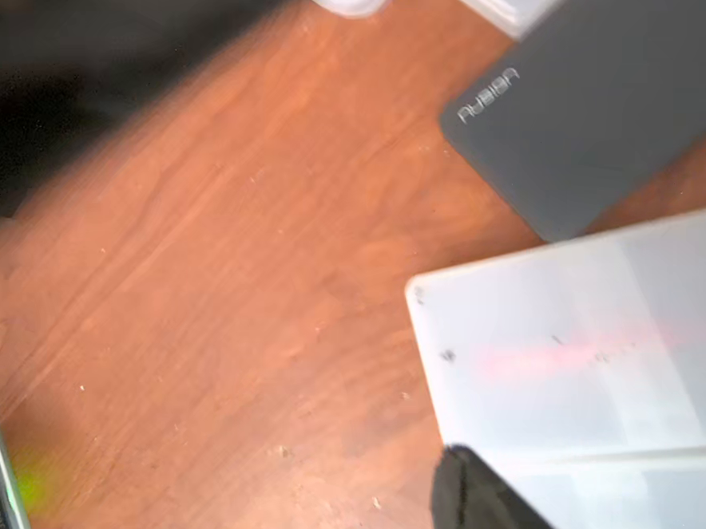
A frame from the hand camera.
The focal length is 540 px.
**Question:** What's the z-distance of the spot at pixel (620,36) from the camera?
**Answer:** approx. 22.6 centimeters

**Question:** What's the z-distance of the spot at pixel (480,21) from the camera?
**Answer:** approx. 26.4 centimeters

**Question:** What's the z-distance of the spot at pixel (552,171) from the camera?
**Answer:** approx. 23.2 centimeters

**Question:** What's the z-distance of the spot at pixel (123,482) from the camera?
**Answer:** approx. 30.3 centimeters

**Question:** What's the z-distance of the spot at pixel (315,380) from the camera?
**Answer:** approx. 27.6 centimeters

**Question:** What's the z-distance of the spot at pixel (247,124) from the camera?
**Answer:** approx. 29.9 centimeters

